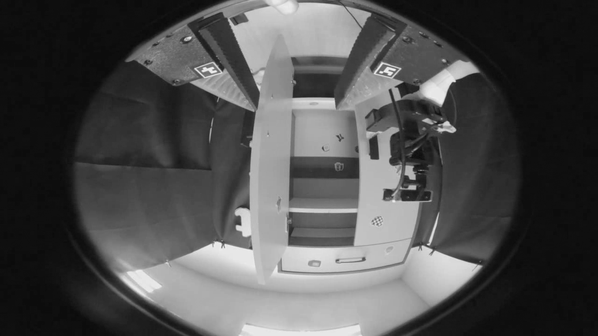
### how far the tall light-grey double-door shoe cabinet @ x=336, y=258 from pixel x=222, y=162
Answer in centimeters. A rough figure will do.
108cm.

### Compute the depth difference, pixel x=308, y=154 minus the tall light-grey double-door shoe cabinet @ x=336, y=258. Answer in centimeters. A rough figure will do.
30cm.

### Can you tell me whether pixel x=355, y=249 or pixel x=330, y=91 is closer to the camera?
Pixel x=355, y=249.

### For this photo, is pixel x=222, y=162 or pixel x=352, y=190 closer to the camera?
Pixel x=352, y=190.

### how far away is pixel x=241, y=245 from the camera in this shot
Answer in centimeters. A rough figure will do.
105cm.

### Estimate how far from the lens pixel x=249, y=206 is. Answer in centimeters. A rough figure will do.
104cm.

